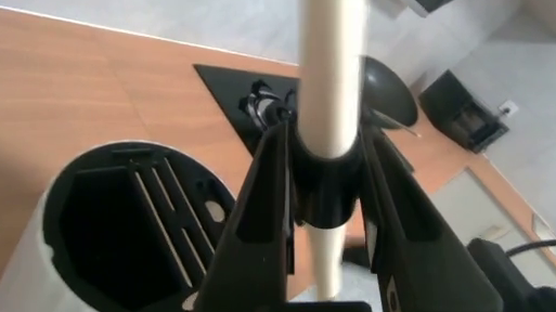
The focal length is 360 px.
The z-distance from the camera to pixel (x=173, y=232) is 235 millimeters.
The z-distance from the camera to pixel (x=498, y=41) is 1733 millimeters.
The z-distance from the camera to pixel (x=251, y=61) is 1004 millimeters.
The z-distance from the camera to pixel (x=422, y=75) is 1742 millimeters.
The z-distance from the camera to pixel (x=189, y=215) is 251 millimeters.
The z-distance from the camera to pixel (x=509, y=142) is 1621 millimeters.
